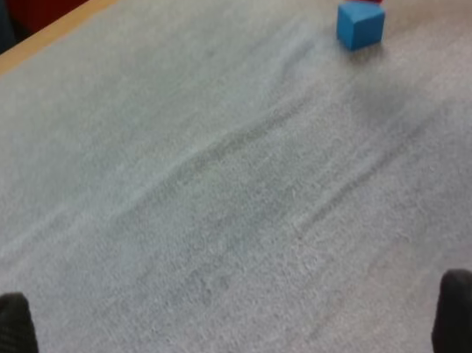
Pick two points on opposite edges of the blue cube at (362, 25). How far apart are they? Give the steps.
True size: about 4.8 cm
Endpoints: (338, 24), (382, 27)
Apparent size = sqrt((382 - 338)^2 + (27 - 24)^2) = 44 px
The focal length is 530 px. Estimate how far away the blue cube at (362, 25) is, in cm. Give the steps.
Distance from the camera = focal length * true size / apparent size = 530 * 4.8 / 44 = 57.8 cm
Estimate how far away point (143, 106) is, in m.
0.596
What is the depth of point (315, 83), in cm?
57.1
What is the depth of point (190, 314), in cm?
44.3
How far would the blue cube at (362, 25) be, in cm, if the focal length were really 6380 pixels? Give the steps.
Distance from the camera = focal length * true size / apparent size = 6380 * 4.8 / 44 = 696.0 cm
